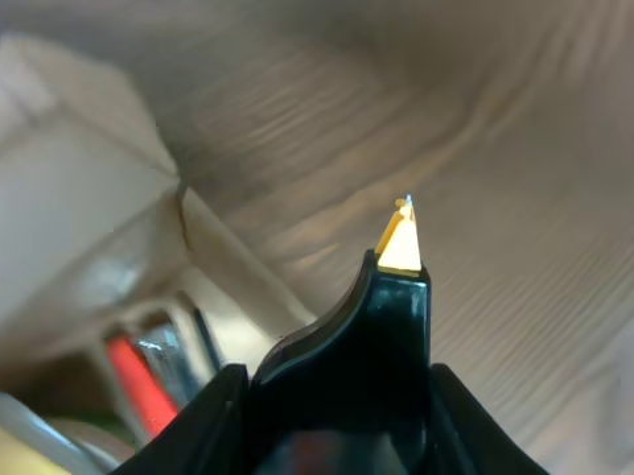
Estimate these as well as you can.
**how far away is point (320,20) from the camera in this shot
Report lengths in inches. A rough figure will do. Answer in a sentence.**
The camera sees point (320,20) at a depth of 12 inches.

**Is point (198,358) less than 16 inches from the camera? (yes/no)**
yes

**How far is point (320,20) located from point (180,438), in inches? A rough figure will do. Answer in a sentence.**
The distance from point (320,20) to point (180,438) is 12 inches.

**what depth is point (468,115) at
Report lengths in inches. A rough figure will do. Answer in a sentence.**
Looking through the camera, point (468,115) is about 12 inches away.

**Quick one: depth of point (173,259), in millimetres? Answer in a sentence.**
Point (173,259) sits 228 millimetres from the camera.

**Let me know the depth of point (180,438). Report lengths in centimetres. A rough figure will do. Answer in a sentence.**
Point (180,438) appears at a camera distance of 6 centimetres.

